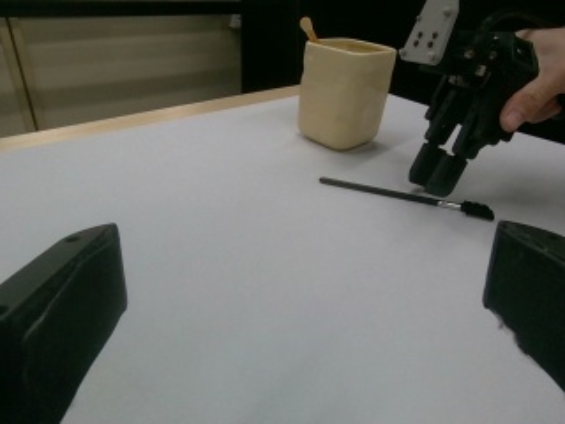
<question>Guess how far the surface at <488, 50> is from the lens.</question>
<answer>It's about 299mm away.</answer>
<question>Guess how far the surface at <278, 181> is from the lens.</question>
<answer>It's about 379mm away.</answer>
<question>Guess how far the wooden-tipped stick at pixel <308, 29> is from the lens.</question>
<answer>It's about 424mm away.</answer>
<question>Guess how far the surface at <32, 143> is from the lens.</question>
<answer>It's about 437mm away.</answer>
<question>Guess how far the surface at <119, 68> is from the lens.</question>
<answer>It's about 1445mm away.</answer>
<question>Guess how far the surface at <237, 371> is from the lens.</question>
<answer>It's about 197mm away.</answer>
